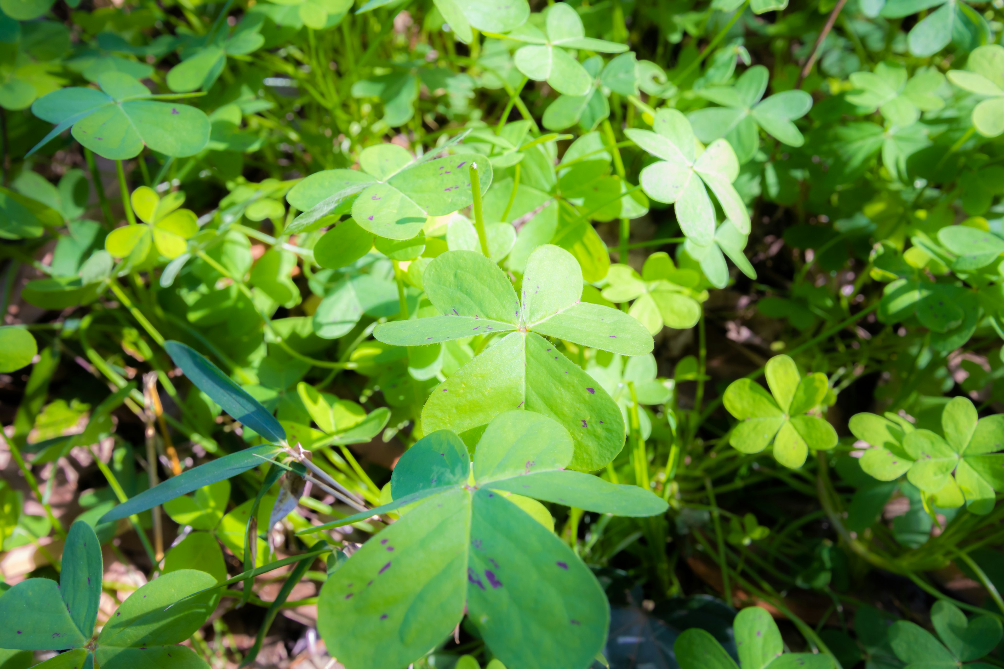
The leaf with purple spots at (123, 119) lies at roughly 4.9 in from the camera.
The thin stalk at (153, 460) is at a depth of 5.7 in.
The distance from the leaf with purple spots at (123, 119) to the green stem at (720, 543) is 5.9 in.
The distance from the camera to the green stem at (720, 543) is 5.6 in.
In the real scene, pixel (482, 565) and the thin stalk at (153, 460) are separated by 4.1 in, point to point.
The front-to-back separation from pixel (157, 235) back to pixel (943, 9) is 1.0 in.
